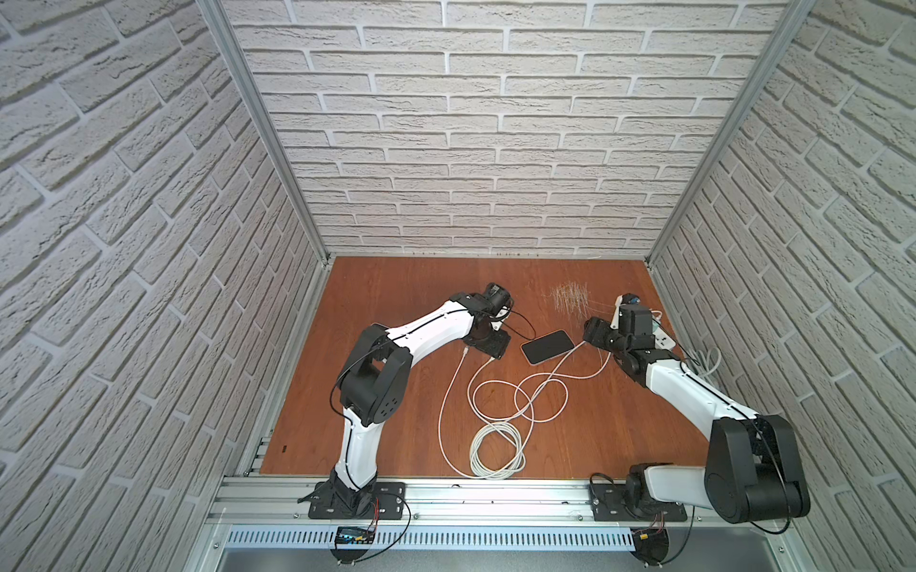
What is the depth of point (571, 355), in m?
0.987
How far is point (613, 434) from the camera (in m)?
0.853
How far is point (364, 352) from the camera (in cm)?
52.7
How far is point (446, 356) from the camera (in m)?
0.983
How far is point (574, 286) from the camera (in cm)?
115.2
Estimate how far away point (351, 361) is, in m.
0.535
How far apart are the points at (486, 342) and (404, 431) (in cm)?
30.5
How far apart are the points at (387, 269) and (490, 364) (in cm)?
49.8
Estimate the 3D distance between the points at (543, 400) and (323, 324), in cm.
68.0
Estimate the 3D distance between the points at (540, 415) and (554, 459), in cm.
10.2
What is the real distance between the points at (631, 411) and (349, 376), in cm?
72.7
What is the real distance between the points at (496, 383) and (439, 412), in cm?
17.1
